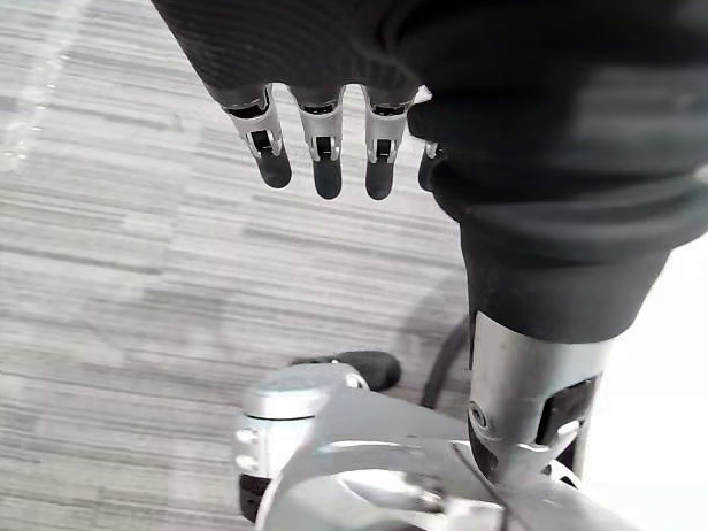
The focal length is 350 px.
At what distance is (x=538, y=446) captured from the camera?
0.277 ft

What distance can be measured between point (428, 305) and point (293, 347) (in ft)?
0.80

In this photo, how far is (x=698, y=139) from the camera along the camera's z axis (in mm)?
47

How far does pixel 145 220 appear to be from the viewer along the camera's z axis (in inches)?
24.03

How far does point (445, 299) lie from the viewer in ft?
2.01

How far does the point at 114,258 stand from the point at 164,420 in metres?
0.28

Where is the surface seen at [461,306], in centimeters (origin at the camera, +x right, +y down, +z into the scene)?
(19.2, 7.4, 61.4)

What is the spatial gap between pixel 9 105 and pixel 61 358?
49.3 centimetres

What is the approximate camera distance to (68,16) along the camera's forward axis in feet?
2.38

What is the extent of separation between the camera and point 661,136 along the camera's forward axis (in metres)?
0.05

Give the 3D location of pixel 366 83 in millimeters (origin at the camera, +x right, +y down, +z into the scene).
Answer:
(3, -46, 89)

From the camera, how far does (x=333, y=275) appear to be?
608 mm

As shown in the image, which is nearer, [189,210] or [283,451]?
[283,451]

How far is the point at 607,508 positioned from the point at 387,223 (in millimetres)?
553

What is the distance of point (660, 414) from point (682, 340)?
5.7 cm

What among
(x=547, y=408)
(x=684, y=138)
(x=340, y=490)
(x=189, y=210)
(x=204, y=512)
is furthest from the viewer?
(x=189, y=210)

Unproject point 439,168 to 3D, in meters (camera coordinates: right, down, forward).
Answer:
(0.017, -0.019, 0.068)

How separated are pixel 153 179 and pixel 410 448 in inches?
25.80

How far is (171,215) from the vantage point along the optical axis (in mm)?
617

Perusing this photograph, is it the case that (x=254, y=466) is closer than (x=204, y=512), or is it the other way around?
(x=254, y=466)

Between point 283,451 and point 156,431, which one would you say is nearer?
point 283,451

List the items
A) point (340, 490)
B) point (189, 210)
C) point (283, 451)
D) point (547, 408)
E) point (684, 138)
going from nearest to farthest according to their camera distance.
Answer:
point (684, 138), point (547, 408), point (340, 490), point (283, 451), point (189, 210)

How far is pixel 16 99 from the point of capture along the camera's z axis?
2.173ft
